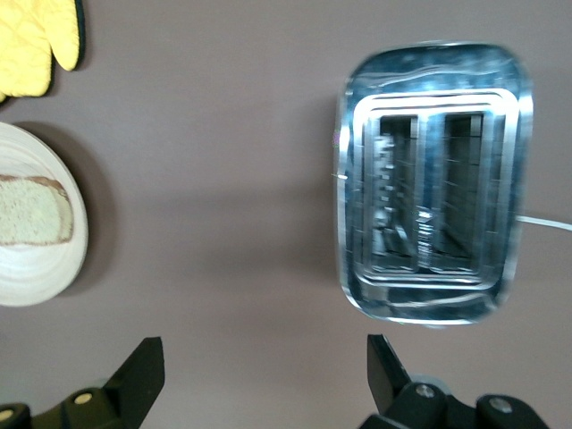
- what depth is the surface at (479, 208) at
I need it in meters.
= 0.300
- Can you measure the surface at (173, 259) to the surface at (128, 65) (meters)?
= 0.302
- Looking at this photo, what's the depth of the surface at (160, 61) (meters)?
= 0.497
